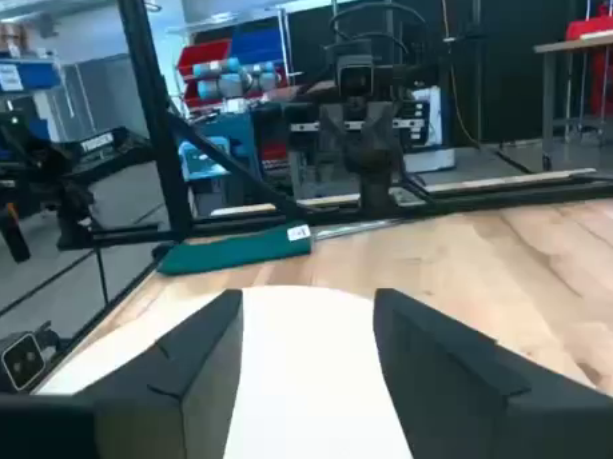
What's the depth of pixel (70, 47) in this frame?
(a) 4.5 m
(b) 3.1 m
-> (a)
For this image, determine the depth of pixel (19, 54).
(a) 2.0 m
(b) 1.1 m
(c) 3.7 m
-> (c)
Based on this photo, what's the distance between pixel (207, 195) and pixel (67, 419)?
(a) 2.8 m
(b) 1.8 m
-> (a)
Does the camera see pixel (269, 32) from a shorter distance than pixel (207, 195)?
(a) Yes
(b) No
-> (b)
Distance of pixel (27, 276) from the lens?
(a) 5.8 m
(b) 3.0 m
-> (b)
